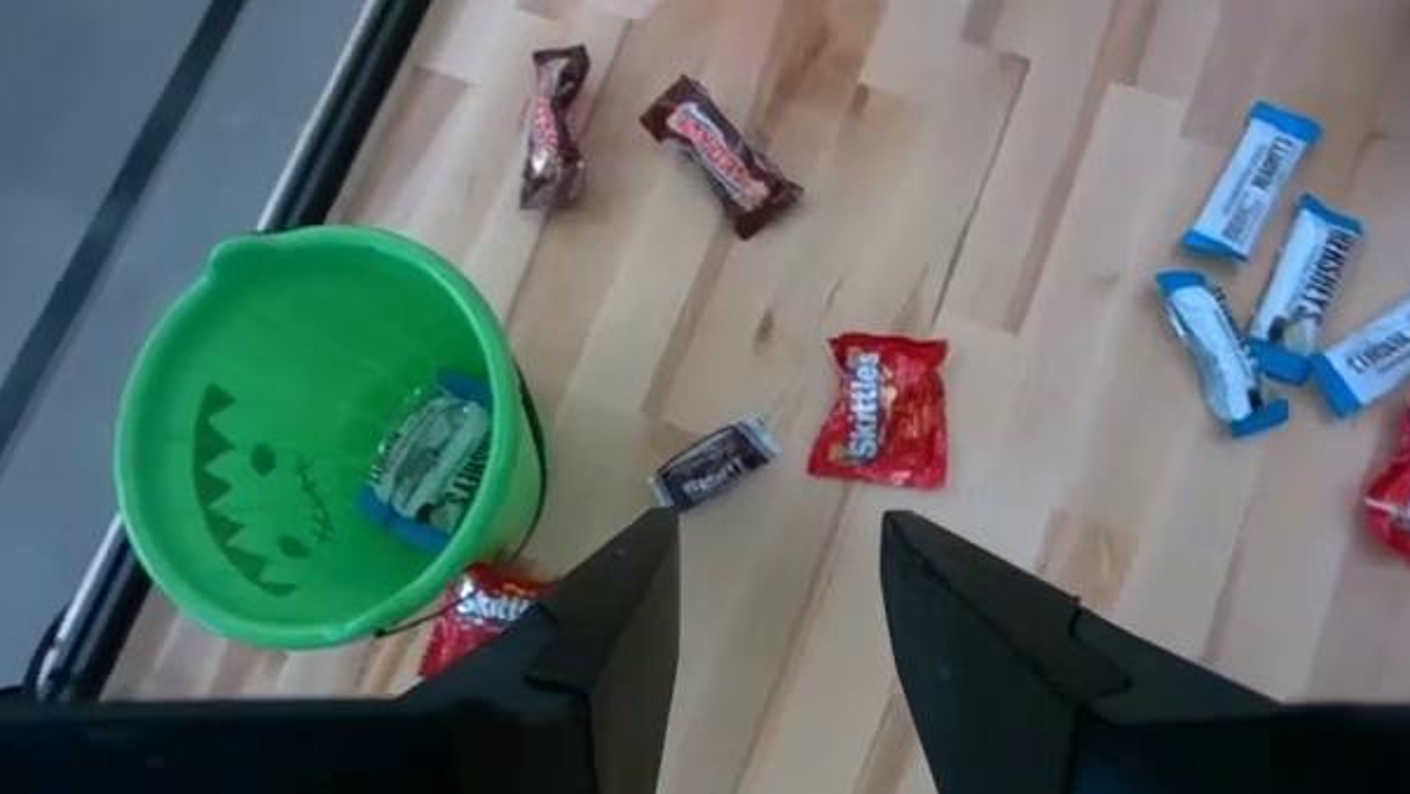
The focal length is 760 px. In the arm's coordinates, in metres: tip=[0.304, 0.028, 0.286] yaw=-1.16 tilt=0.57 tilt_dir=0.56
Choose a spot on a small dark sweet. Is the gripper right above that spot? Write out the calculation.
Small dark sweet: at (685, 120)
Going straight down, the gripper lands at: (792, 567)
Offset right in the image ≈ -0.051 m
Offset up in the image ≈ 0.240 m
Image right, in the arm's axes = (cos(yaw), sin(yaw)) = (cos(-1.16), sin(-1.16)) = (0.399, -0.917)
Image up, in the arm's axes = (-sin(yaw), cos(yaw)) = (0.917, 0.399)
Move = offset right · image right + offset up · image up = -0.051 · (0.399, -0.917) + 0.240 · (0.917, 0.399) = (0.200, 0.143) m
Target = tip + move = (0.304, 0.028) + (0.200, 0.143) = (0.504, 0.171) m
Length of the move = √(0.200² + 0.143²) = 0.246 m
Lined up (within 0.02 m)? 0.246 ≥ 0.02, so no
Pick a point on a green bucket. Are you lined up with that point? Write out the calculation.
Green bucket: at (324, 319)
Going straight down, the gripper lands at: (792, 567)
Offset right in the image ≈ -0.215 m
Offset up in the image ≈ 0.114 m
Image right, in the arm's axes = (cos(yaw), sin(yaw)) = (cos(-1.16), sin(-1.16)) = (0.399, -0.917)
Image up, in the arm's axes = (-sin(yaw), cos(yaw)) = (0.917, 0.399)
Move = offset right · image right + offset up · image up = -0.215 · (0.399, -0.917) + 0.114 · (0.917, 0.399) = (0.019, 0.243) m
Target = tip + move = (0.304, 0.028) + (0.019, 0.243) = (0.323, 0.271) m
Length of the move = √(0.019² + 0.243²) = 0.244 m
Lined up (within 0.02 m)? 0.244 ≥ 0.02, so no
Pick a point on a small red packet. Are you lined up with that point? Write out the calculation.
Small red packet: at (881, 439)
Going straight down, the gripper lands at: (792, 567)
Offset right in the image ≈ 0.048 m
Offset up in the image ≈ 0.064 m
Image right, in the arm's axes = (cos(yaw), sin(yaw)) = (cos(-1.16), sin(-1.16)) = (0.399, -0.917)
Image up, in the arm's axes = (-sin(yaw), cos(yaw)) = (0.917, 0.399)
Move = offset right · image right + offset up · image up = 0.048 · (0.399, -0.917) + 0.064 · (0.917, 0.399) = (0.078, -0.018) m
Target = tip + move = (0.304, 0.028) + (0.078, -0.018) = (0.382, 0.010) m
Length of the move = √(0.078² + (-0.018)²) = 0.080 m
Lined up (within 0.02 m)? 0.080 ≥ 0.02, so no
